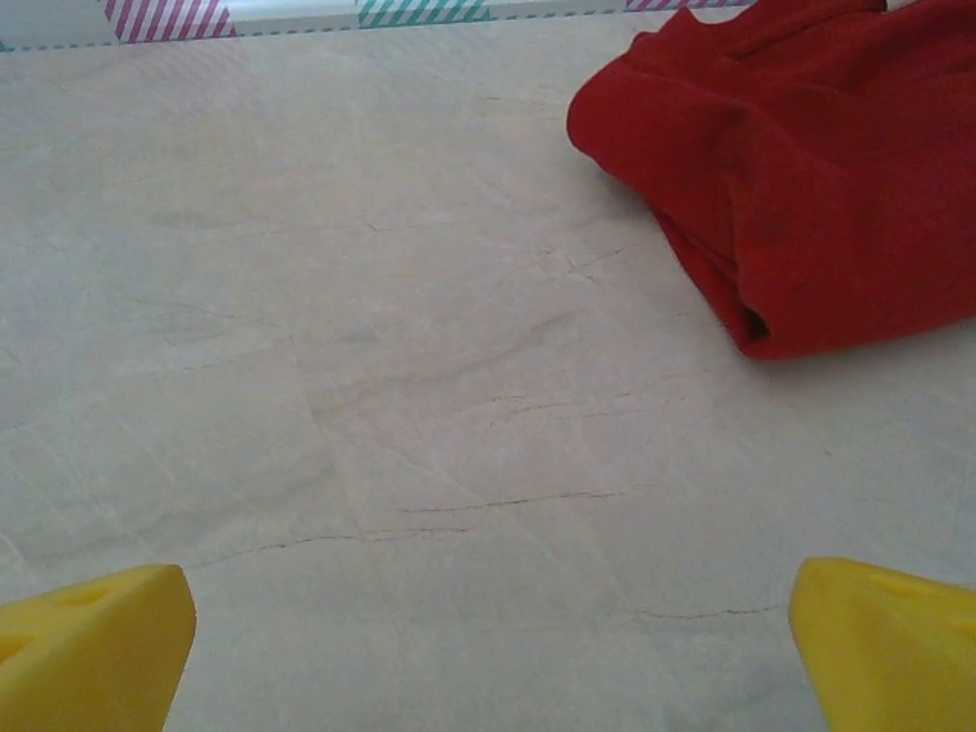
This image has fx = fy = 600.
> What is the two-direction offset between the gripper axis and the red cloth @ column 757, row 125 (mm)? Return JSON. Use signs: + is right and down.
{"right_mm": 82, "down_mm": -59}
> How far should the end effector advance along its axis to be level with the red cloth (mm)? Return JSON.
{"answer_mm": 128}
